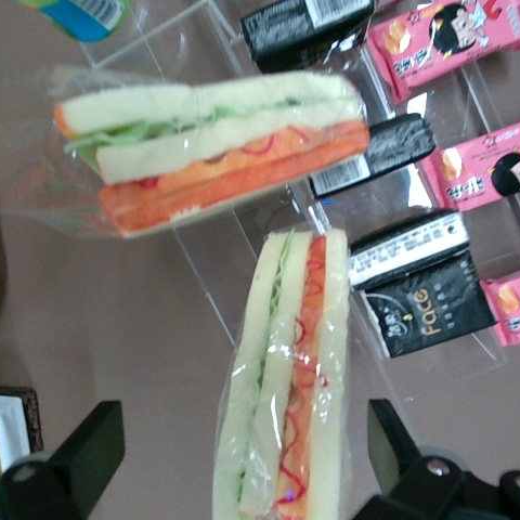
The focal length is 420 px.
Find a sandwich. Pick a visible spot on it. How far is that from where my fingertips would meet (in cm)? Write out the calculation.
Where the fingertips would meet: at (249, 404), depth ≈ 15.5 cm
Sandwich: at (176, 151), depth ≈ 15.9 cm
Ahead = object depth - fingertip depth = 15.9 - 15.5 = 0.4 cm
Right of the fingertips ≈ -2.8 cm
Down from the fingertips ≈ -9.5 cm
Distance = sqrt(ahead^2 + right^2 + down^2) = sqrt(0.4^2 + (-2.8)^2 + (-9.5)^2) = 9.9 cm
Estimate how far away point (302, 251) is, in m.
0.227
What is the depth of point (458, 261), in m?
0.262
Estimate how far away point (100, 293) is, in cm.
42.9
